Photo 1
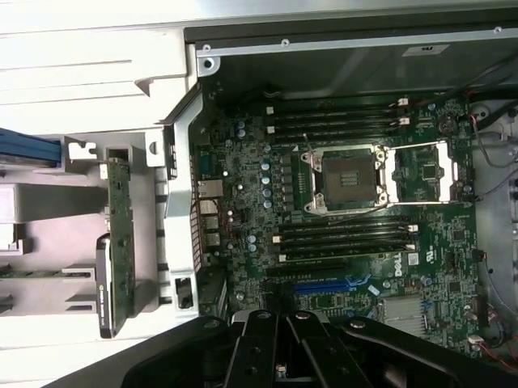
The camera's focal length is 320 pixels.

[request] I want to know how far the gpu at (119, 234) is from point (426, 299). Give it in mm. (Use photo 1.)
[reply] 334 mm or so.
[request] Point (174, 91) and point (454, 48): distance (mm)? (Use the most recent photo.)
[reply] Approximately 209 mm.
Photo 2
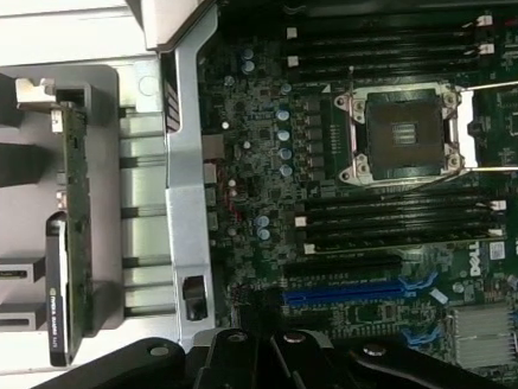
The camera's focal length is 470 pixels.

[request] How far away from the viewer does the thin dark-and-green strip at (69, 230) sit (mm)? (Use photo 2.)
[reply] Looks like 271 mm.
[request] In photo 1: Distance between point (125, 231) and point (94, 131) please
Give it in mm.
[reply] Looks like 137 mm.
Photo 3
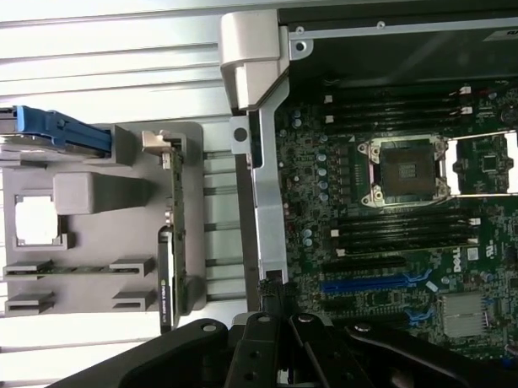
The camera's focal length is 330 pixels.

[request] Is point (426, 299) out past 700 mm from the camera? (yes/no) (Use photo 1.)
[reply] no
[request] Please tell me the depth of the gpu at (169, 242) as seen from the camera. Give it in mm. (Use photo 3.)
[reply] 276 mm, roughly.
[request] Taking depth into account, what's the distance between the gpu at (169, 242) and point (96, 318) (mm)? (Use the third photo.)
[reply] Straight line: 174 mm.
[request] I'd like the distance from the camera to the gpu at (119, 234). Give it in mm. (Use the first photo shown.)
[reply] Somewhere near 294 mm.
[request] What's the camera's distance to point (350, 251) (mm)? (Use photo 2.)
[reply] 356 mm from the camera.
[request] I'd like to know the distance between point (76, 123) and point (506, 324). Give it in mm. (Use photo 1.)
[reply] Around 545 mm, point to point.
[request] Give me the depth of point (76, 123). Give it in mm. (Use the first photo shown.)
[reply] Looks like 366 mm.
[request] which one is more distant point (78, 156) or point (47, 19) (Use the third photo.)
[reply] It would be point (47, 19).
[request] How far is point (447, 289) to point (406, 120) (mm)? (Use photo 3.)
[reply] approx 187 mm
